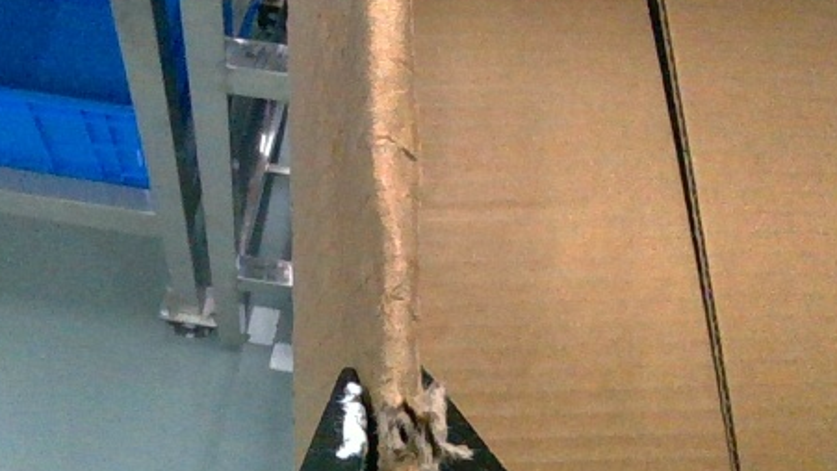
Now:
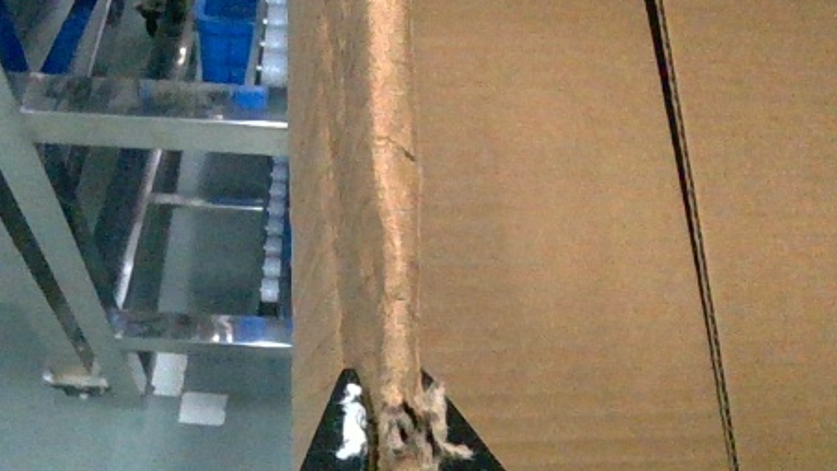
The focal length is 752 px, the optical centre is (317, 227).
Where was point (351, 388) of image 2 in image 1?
on the gripper
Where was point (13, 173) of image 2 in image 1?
[202, 118]
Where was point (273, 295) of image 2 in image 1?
hidden
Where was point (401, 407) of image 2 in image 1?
on the gripper
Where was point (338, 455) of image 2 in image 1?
on the gripper
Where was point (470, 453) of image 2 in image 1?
on the gripper
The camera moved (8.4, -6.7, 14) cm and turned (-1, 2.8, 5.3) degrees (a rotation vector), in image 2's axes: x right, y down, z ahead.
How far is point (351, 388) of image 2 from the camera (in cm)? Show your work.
Match in image 1: it moves with the camera, so can't triangulate
Estimated depth ≈ 8.4 cm
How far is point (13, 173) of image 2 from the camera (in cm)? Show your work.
Match in image 1: (202, 118)
Lens distortion: small
With the camera's turn undone = (202, 118) rotated by (1, -2.8, -5.3) degrees = (153, 116)
Parallax in x = 153 − 13 = 140 px
Pixels from centre = 153 − 317 = -164 px
Depth = (focal length × move right − pixels from centre × move ahead) ÷ parallax = (752 × 8.4 − (-164) × 14) ÷ 140 = (6316.8 − (-2296)) ÷ 140 = 8612.8 ÷ 140 = 61.5 cm
